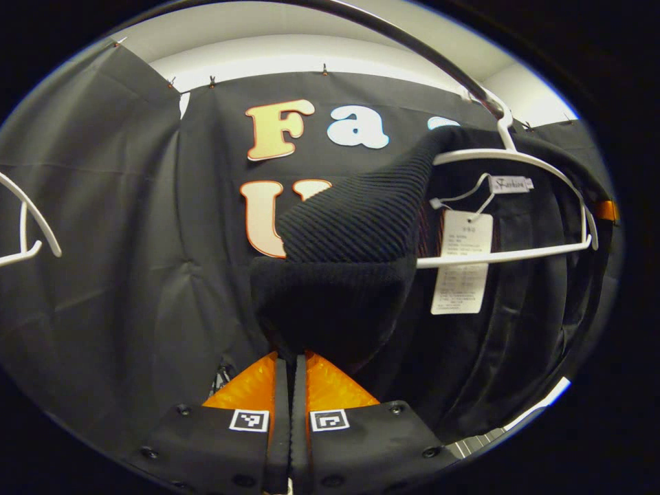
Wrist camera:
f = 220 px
Locate the black knit garment and estimate the distance from the camera (metres).
Answer: [346, 275], 0.093 m
